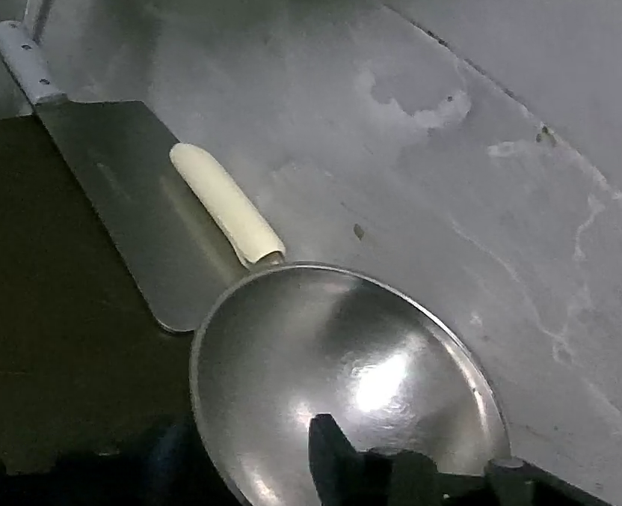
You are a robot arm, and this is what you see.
Q: Say the depth of the grey wall located at (579,93).
A: 170 millimeters
Q: Find out if the pale grey handle located at (28,63) is farther than 200 millimeters from the camera
(yes/no)
A: yes
Q: How far is it from the grey wall located at (579,93) over to the pale grey handle located at (28,63)?
A: 304 millimeters
Q: Distance of the cream handle located at (227,205) from the lens?
A: 277 millimeters
Q: Estimate how far from the lens the point at (137,45) is.
A: 336 millimeters
Q: I'd like the distance from the camera to the steel bowl located at (362,370).
A: 207 millimeters
